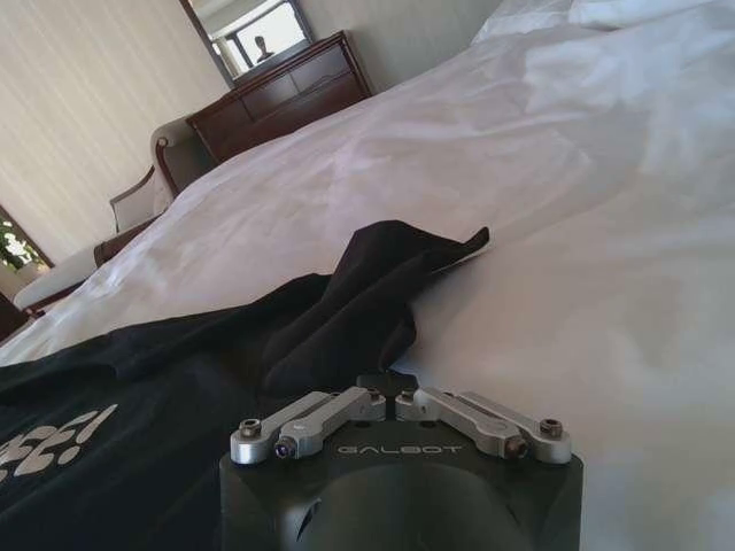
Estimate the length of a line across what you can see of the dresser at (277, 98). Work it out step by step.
Real span ≈ 114.4 cm
Opposite edges: (198, 136), (357, 62)
Span in pixels = √((357 − 198)² + (136 − 62)²) = 175 px
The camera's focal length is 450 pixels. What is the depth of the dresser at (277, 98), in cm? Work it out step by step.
Depth = focal length × real span ÷ span in pixels = 450 × 114.4 ÷ 175 = 294.2 cm
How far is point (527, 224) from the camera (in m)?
0.321
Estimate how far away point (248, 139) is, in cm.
296.9
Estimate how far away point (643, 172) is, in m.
0.305
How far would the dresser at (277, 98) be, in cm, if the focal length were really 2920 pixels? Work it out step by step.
Depth = focal length × real span ÷ span in pixels = 2920 × 114.4 ÷ 175 = 1908.8 cm
